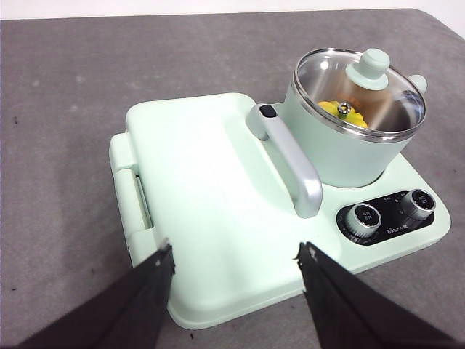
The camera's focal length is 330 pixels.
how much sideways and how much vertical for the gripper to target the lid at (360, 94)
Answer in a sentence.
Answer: Centering the claw on the lid at (360, 94) means moving it 141 mm right and 24 mm up.
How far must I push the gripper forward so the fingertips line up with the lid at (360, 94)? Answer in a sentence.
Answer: In the pointing direction, the distance still to close between the jaws and the lid at (360, 94) is 288 mm.
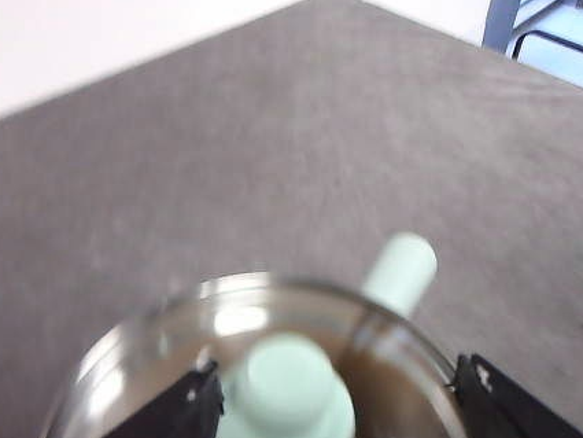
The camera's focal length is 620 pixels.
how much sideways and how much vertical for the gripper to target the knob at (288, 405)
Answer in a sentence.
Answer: Centering the claw on the knob at (288, 405) means moving it 17 mm left and 47 mm down.
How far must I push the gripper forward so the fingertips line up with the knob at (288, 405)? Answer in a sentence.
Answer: In the pointing direction, the distance still to close between the jaws and the knob at (288, 405) is 56 mm.
